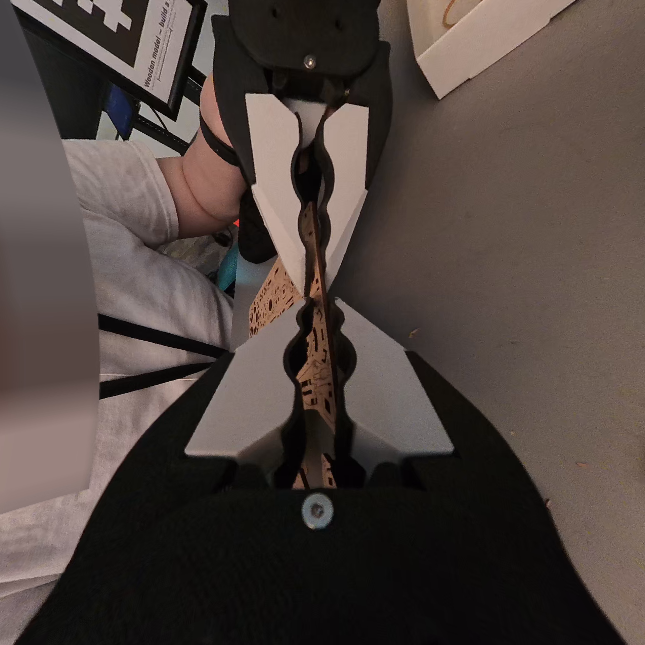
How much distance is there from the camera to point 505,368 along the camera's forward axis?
13.1 centimetres

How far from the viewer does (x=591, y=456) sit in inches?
4.17

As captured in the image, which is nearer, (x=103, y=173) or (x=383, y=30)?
(x=383, y=30)

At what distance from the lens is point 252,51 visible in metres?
0.126

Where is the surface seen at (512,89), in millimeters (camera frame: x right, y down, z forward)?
(105, -129, 150)

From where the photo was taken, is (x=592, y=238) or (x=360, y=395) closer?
(x=360, y=395)

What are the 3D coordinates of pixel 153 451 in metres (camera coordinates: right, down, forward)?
(-0.040, 0.031, 0.064)

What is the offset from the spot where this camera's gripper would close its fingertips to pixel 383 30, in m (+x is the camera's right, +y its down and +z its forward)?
(0.054, -0.238, 0.080)

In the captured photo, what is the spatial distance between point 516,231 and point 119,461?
350 mm

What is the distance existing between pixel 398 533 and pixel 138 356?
0.313m

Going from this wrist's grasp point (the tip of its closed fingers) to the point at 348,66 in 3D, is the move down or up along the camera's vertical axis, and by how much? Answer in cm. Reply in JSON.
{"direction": "up", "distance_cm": 11.4}

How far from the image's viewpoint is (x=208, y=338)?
0.348 m

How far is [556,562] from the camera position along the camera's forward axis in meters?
0.047

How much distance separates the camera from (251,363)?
0.297 ft

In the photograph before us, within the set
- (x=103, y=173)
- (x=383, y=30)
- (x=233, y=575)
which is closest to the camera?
(x=233, y=575)

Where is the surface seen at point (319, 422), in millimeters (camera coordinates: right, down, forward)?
(-2, 70, 190)

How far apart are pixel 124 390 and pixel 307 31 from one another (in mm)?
301

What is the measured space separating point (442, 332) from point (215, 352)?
27.1 centimetres

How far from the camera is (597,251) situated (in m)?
0.115

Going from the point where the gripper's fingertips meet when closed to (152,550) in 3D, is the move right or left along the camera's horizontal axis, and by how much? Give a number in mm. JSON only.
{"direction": "left", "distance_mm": 27}

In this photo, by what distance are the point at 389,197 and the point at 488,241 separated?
0.270 ft

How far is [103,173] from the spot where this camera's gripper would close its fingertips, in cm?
33.0

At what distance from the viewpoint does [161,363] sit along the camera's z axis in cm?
29.7

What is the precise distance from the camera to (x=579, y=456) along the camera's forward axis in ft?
0.355

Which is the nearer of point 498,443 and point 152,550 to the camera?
point 152,550

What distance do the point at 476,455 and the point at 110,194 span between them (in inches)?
16.42

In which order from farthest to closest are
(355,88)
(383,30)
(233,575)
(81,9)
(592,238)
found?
(81,9), (383,30), (355,88), (592,238), (233,575)
